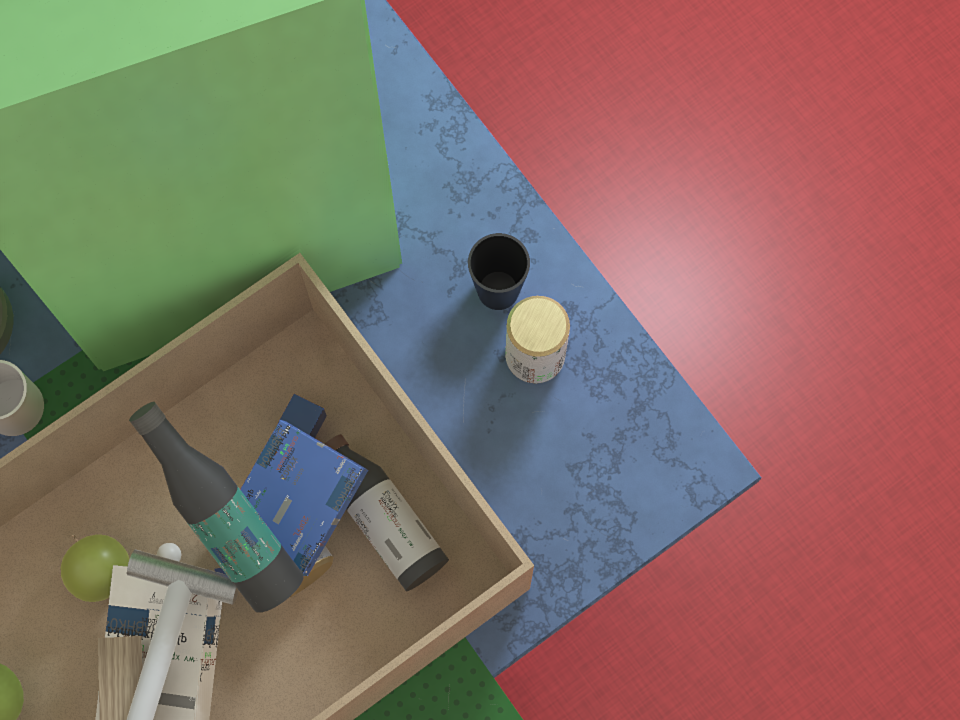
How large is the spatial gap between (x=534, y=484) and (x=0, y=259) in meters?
0.650

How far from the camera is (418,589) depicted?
1.925 m

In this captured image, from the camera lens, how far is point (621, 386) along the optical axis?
6.513 feet

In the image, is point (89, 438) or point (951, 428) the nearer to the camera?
point (89, 438)

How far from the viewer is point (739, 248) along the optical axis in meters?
2.658

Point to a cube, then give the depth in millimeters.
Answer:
[304, 415], 1937 millimeters

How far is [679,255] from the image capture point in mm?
2656

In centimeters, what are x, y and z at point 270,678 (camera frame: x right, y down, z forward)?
(-22.1, 33.6, 190.1)

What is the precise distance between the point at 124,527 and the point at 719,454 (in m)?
0.649

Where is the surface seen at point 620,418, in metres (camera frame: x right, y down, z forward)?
(0.154, 0.064, 1.976)

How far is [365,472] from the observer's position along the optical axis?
1849 mm

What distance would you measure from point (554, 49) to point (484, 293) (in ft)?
2.972

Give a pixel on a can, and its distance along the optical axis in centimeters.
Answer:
[536, 339], 187.3 centimeters

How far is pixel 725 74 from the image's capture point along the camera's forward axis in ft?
8.956

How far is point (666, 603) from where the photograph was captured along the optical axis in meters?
2.524

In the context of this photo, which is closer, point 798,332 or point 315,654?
point 315,654

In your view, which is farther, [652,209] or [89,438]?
[652,209]

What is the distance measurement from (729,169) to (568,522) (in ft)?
3.010

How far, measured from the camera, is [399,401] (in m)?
1.824
